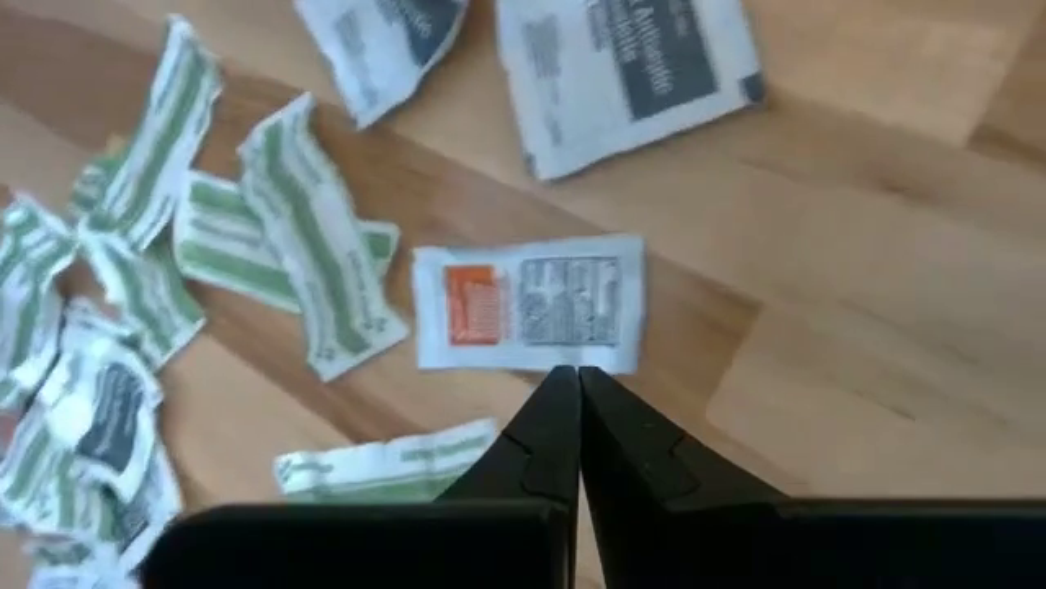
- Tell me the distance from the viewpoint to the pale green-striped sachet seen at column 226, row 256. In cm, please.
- Approximately 17 centimeters.
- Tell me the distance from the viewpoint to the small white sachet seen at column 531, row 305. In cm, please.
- Approximately 13 centimeters.
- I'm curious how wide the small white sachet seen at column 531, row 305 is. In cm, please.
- Approximately 3 centimeters.
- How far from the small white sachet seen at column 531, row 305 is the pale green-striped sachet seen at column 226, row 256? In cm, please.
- Approximately 11 centimeters.
